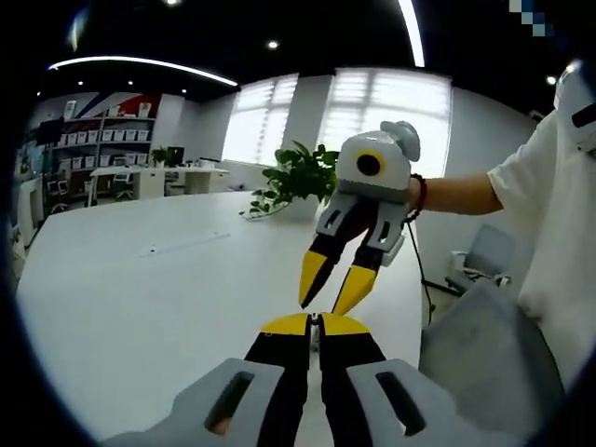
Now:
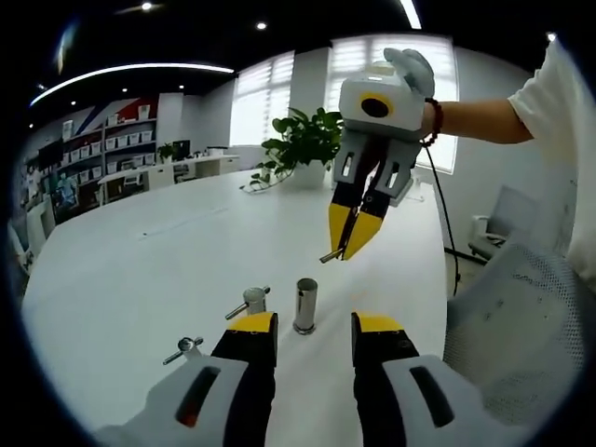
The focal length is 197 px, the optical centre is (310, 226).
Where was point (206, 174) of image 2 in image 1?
[196, 185]
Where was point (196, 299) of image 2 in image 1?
[219, 322]
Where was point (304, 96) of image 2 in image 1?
[302, 121]
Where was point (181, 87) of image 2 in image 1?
[183, 91]
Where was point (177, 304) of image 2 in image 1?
[202, 327]
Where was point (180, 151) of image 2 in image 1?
[173, 157]
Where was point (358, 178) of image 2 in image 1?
moved
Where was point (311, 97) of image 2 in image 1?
[308, 123]
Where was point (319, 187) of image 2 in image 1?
[311, 220]
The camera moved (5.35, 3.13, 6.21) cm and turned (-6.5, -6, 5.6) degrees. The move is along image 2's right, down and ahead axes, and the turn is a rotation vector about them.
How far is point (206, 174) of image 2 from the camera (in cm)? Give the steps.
Match in image 1: (196, 185)
Lens distortion: too large to triangulate
Depth by eye ~ 315.0 cm
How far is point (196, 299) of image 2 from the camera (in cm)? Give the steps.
Match in image 1: (219, 322)
Lens distortion: too large to triangulate
Depth by eye ~ 21.7 cm
